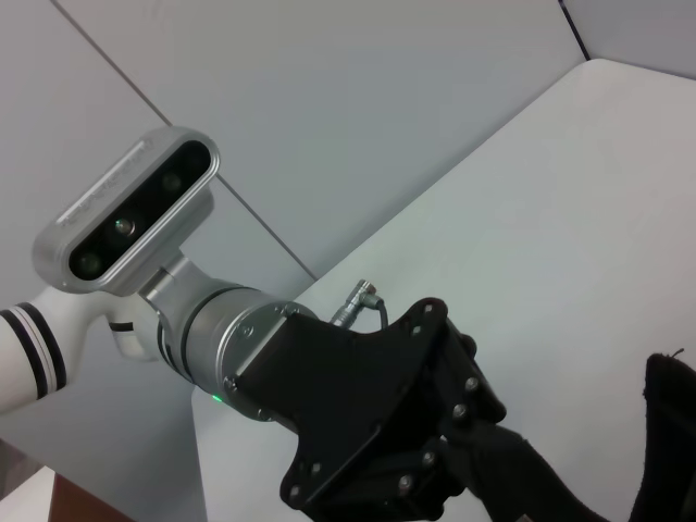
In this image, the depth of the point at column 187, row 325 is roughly 9.0 inches.
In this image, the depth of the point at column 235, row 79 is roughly 20.7 inches.
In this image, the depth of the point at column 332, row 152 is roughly 23.0 inches.
